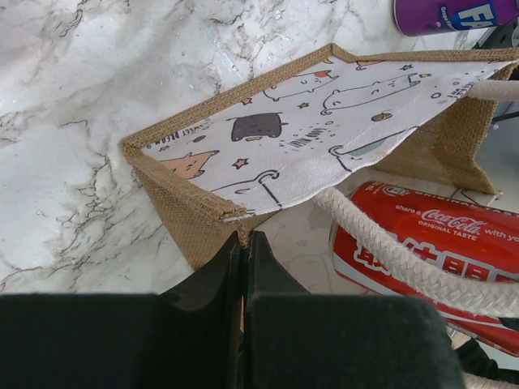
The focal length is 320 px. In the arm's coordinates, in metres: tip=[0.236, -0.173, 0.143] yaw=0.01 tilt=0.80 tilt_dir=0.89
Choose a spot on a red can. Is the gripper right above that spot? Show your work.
Red can: at (458, 249)
Where the gripper would land: (163, 183)
Error right in the image ≈ 0.079 m
Error up in the image ≈ -0.005 m
Image right, in the arm's axes = (cos(yaw), sin(yaw)) = (cos(0.01), sin(0.01)) = (1.000, 0.010)
Image up, in the arm's axes = (-sin(yaw), cos(yaw)) = (-0.010, 1.000)
Move = error right × image right + error up × image up = 0.079 × (1.000, 0.010) + (-0.005) × (-0.010, 1.000) = (0.079, -0.004) m
New position = tip + move = (0.236, -0.173) + (0.079, -0.004) = (0.315, -0.177) m
Length of the move = √(0.079² + (-0.004)²) = 0.079 m
Lined up (within 0.02 m)? 0.079 ≥ 0.02, so no
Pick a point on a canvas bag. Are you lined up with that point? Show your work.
Canvas bag: at (436, 153)
Where the gripper would land: (163, 183)
Error right in the image ≈ 0.164 m
Error up in the image ≈ 0.024 m
Image right, in the arm's axes = (cos(yaw), sin(yaw)) = (cos(0.01), sin(0.01)) = (1.000, 0.010)
Image up, in the arm's axes = (-sin(yaw), cos(yaw)) = (-0.010, 1.000)
Move = error right × image right + error up × image up = 0.164 × (1.000, 0.010) + 0.024 × (-0.010, 1.000) = (0.164, 0.026) m
New position = tip + move = (0.236, -0.173) + (0.164, 0.026) = (0.400, -0.147) m
Length of the move = √(0.164² + 0.026²) = 0.166 m
Lined up (within 0.02 m)? 0.166 ≥ 0.02, so no
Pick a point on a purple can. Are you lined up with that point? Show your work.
Purple can: at (417, 16)
Where the gripper would land: (163, 183)
Error right in the image ≈ 0.257 m
Error up in the image ≈ 0.144 m
Image right, in the arm's axes = (cos(yaw), sin(yaw)) = (cos(0.01), sin(0.01)) = (1.000, 0.010)
Image up, in the arm's axes = (-sin(yaw), cos(yaw)) = (-0.010, 1.000)
Move = error right × image right + error up × image up = 0.257 × (1.000, 0.010) + 0.144 × (-0.010, 1.000) = (0.256, 0.147) m
New position = tip + move = (0.236, -0.173) + (0.256, 0.147) = (0.492, -0.026) m
Length of the move = √(0.256² + 0.147²) = 0.295 m
Lined up (within 0.02 m)? 0.295 ≥ 0.02, so no
